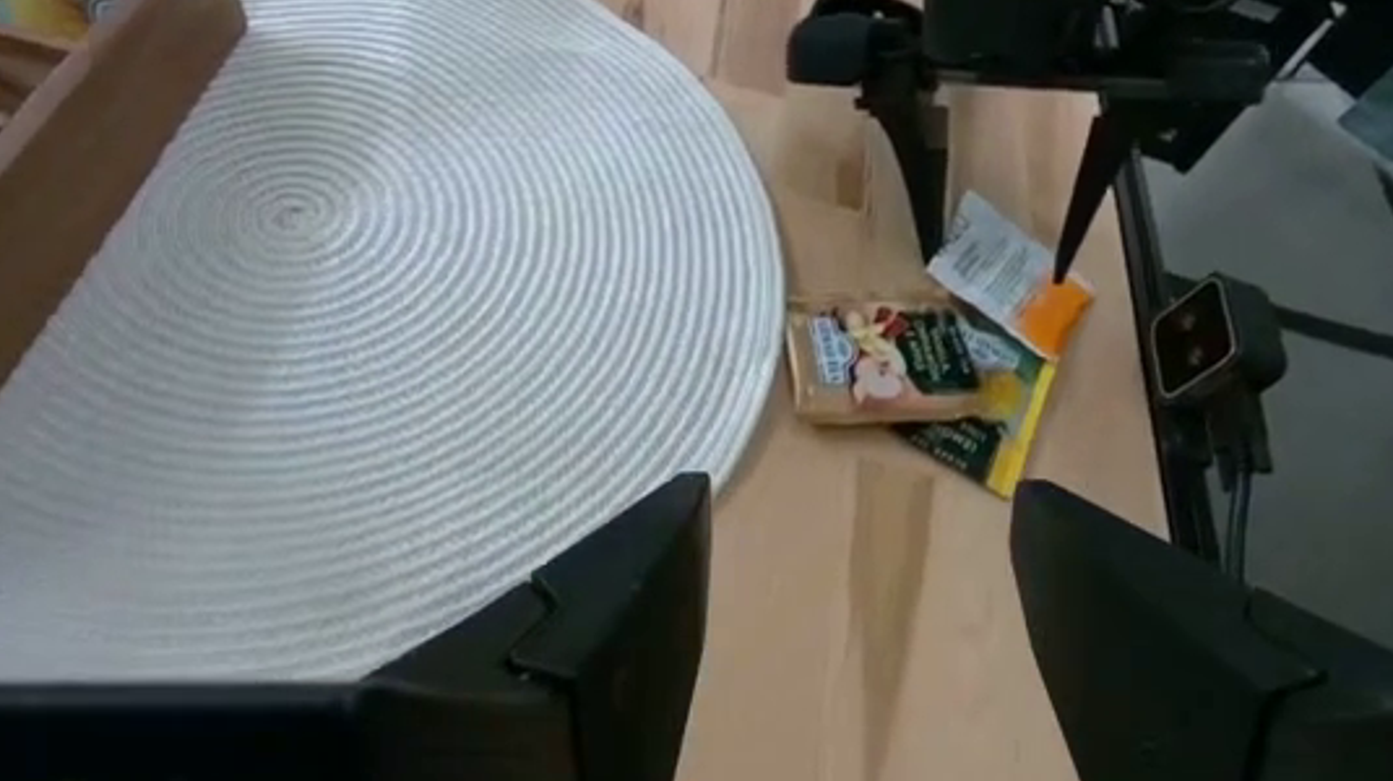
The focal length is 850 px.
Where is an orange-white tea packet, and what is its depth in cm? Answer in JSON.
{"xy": [990, 266], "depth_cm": 38.4}
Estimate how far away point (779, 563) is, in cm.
28.5
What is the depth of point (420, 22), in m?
0.374
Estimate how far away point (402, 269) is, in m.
0.306
